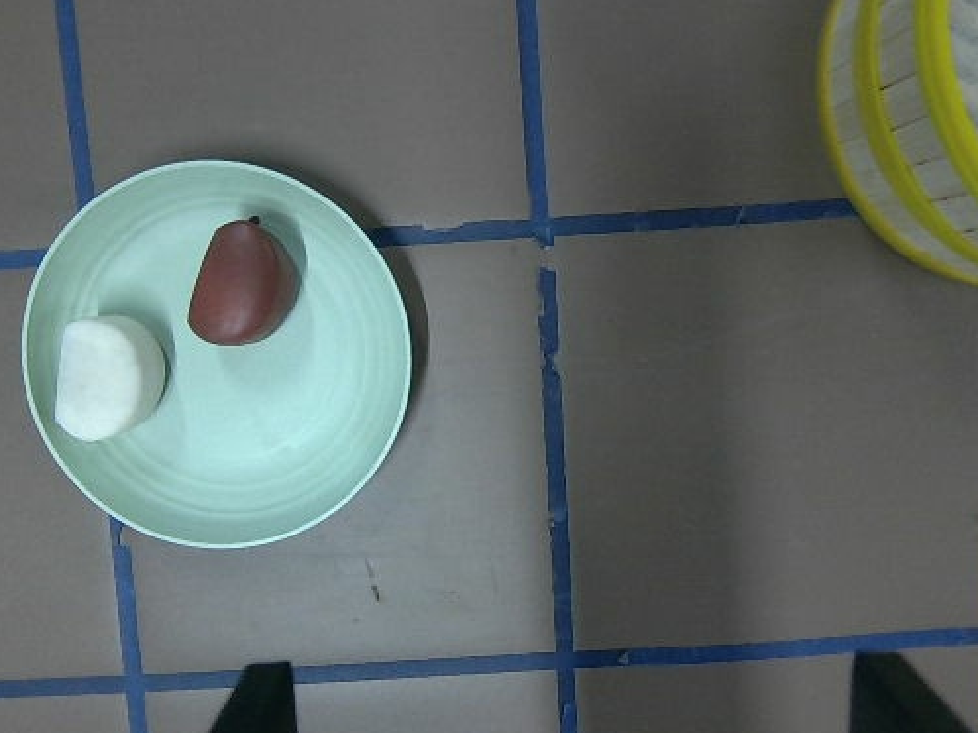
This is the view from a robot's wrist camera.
Q1. Camera-to-plate range in centimeters? Tell me briefly.
A1. Close to 49.2 cm.

Q2. For my lab report, what is the width of the plate in centimeters? Tell me briefly.
A2. 20.0 cm

